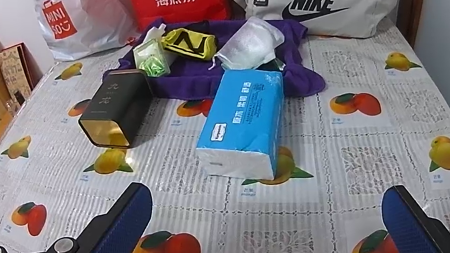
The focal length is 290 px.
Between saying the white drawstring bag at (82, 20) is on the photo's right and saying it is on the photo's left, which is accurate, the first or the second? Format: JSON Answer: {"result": "the second"}
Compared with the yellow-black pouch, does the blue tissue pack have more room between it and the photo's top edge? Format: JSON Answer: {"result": "yes"}
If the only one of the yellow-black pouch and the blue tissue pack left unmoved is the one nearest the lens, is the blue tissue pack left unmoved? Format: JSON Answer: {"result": "yes"}
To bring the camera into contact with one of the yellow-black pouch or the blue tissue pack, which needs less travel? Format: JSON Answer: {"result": "the blue tissue pack"}
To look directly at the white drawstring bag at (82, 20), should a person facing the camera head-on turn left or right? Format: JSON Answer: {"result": "right"}
